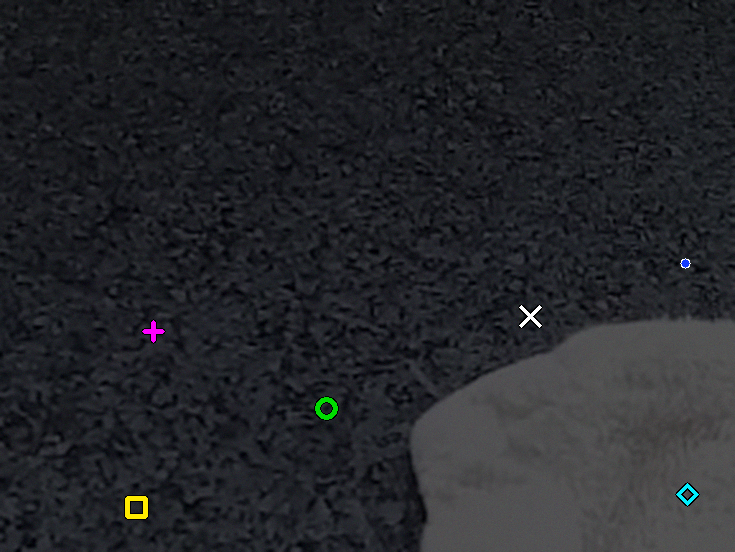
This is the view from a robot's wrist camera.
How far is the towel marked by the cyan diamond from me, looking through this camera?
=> 6.5 in
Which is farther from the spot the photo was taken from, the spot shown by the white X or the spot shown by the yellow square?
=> the spot shown by the white X
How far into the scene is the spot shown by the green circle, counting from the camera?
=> 6.7 in
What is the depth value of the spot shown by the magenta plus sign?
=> 6.8 in
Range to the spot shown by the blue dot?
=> 7.6 in
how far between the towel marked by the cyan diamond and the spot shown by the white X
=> 1.3 in
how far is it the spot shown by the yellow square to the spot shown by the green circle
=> 1.1 in
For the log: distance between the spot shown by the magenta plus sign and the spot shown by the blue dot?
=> 2.9 in
